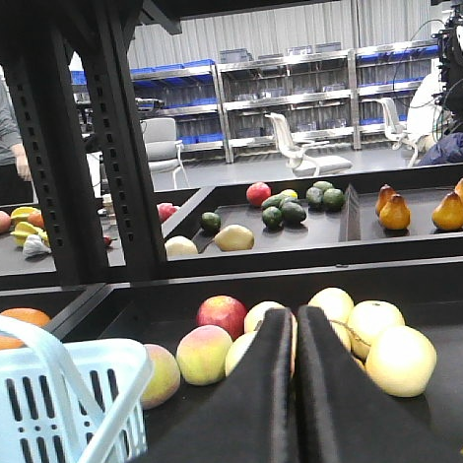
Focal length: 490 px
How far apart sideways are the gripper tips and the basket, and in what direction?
148 mm to the left

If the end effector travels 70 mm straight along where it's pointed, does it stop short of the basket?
yep

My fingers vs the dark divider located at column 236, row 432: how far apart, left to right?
8 mm to the left

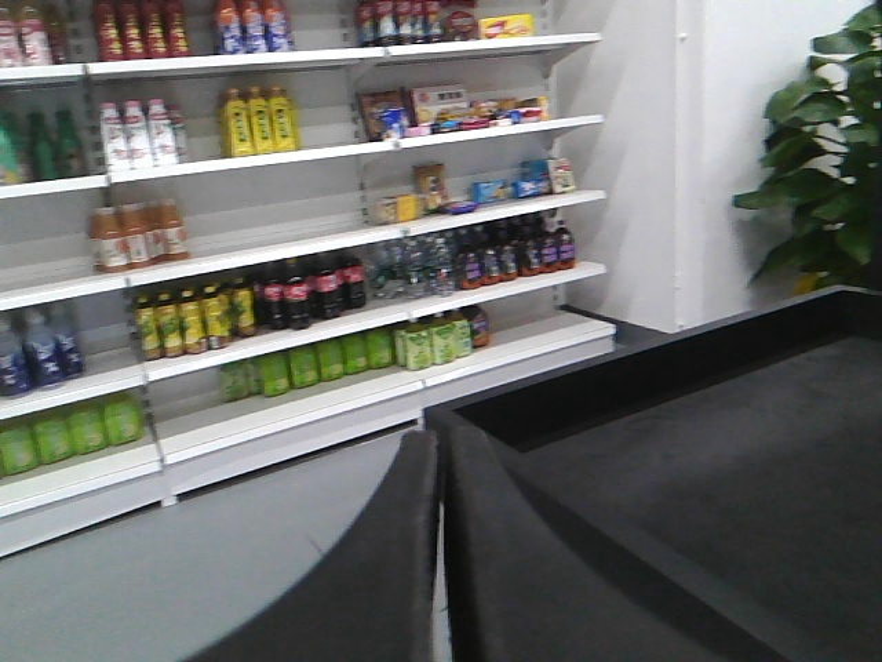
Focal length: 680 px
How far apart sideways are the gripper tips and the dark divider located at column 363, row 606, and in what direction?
8 mm to the left

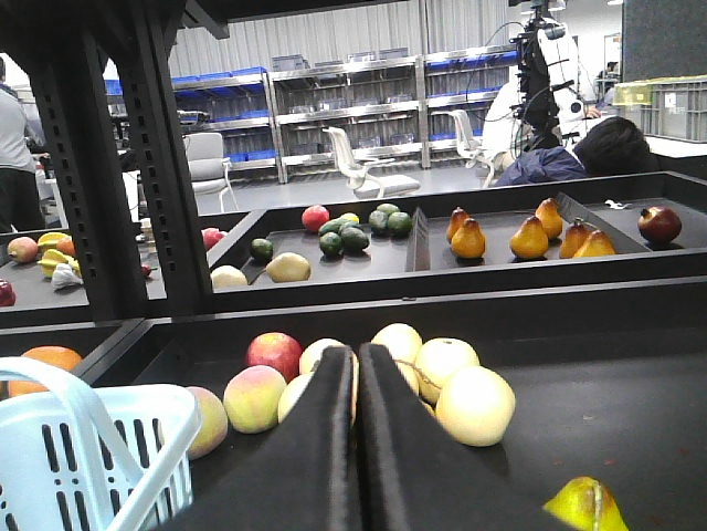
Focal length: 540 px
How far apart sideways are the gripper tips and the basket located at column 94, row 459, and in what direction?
144 mm to the left

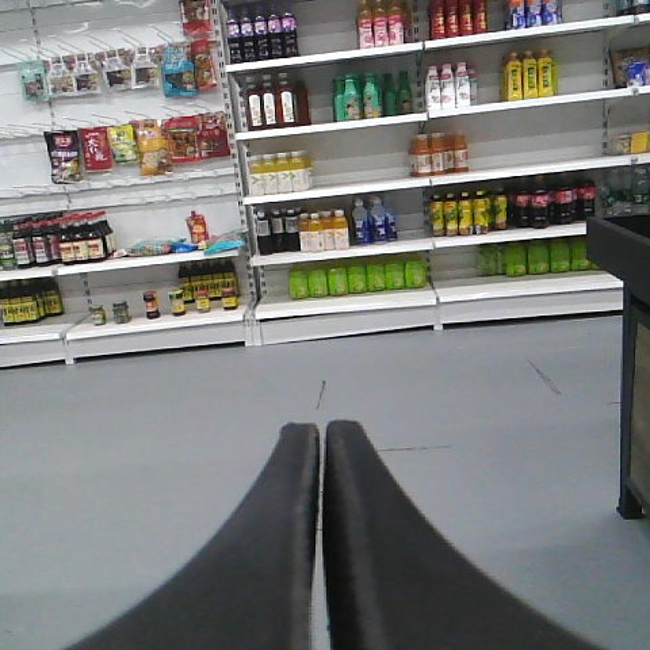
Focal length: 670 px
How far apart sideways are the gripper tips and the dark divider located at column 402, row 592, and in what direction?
8 mm to the right

